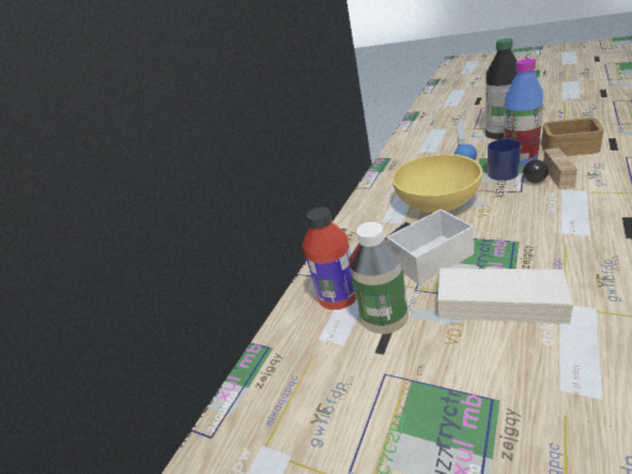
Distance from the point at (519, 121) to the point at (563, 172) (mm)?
121 mm
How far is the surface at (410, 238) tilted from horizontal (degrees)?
90 deg
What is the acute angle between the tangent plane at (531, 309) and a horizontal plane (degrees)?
88 deg
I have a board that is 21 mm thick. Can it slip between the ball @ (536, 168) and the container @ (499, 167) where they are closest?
no
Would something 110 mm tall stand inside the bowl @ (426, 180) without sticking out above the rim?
no
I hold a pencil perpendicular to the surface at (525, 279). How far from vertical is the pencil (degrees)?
0 deg
